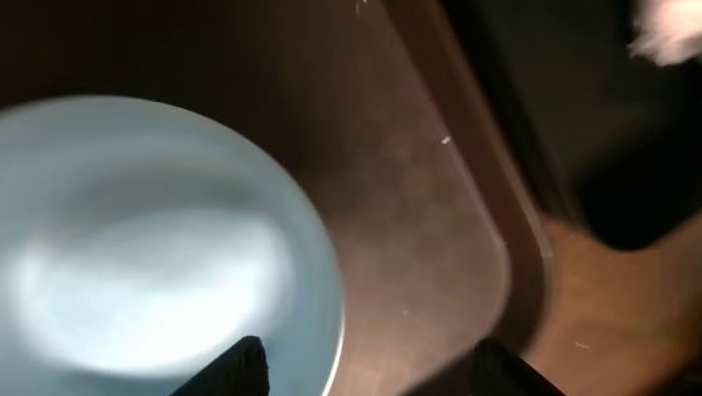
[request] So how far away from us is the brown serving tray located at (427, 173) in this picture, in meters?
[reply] 0.168 meters
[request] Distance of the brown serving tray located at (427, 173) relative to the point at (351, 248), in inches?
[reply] 1.7 inches
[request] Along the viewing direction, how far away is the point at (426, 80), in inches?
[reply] 6.5 inches
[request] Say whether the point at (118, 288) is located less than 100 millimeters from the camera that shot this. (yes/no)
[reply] no
